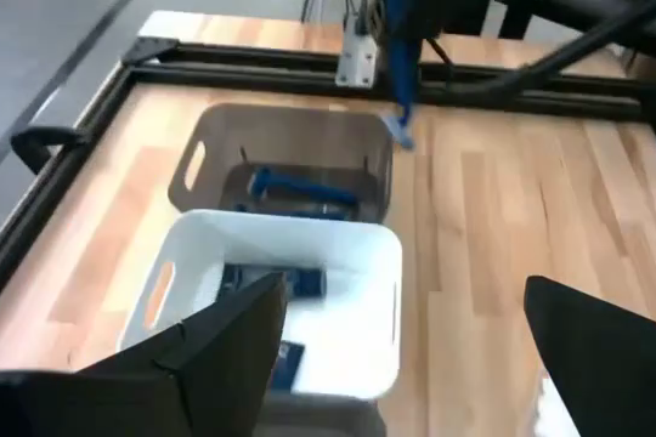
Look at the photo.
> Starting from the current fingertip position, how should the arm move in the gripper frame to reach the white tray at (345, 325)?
3.5 cm to the left, 15.8 cm down and 21.3 cm forward in the hand's frame.
